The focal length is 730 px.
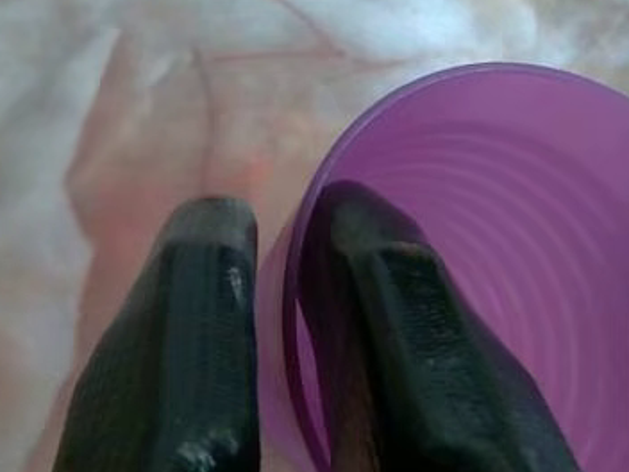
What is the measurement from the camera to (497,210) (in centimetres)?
14.7

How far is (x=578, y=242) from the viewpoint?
0.143m

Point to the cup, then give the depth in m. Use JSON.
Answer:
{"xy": [538, 333], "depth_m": 0.152}

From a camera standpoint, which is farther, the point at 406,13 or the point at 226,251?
the point at 406,13

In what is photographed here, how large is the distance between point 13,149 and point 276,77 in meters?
0.078

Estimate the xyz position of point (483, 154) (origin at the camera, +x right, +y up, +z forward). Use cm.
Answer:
(3.1, 1.6, 14.1)

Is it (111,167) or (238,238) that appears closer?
(238,238)

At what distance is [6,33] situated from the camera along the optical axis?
0.199 metres

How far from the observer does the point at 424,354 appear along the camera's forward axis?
6.7 cm

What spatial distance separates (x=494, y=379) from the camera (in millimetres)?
66

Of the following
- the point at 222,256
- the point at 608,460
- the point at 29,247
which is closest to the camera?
the point at 222,256

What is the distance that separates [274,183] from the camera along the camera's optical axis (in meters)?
0.200

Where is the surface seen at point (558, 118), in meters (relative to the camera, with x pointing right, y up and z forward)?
(0.042, 0.021, 0.131)

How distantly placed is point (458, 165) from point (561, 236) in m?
0.024

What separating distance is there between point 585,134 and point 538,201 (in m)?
0.017

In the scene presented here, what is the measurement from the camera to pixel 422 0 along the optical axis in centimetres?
23.8

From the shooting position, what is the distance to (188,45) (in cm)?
21.1

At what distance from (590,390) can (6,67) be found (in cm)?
16.6
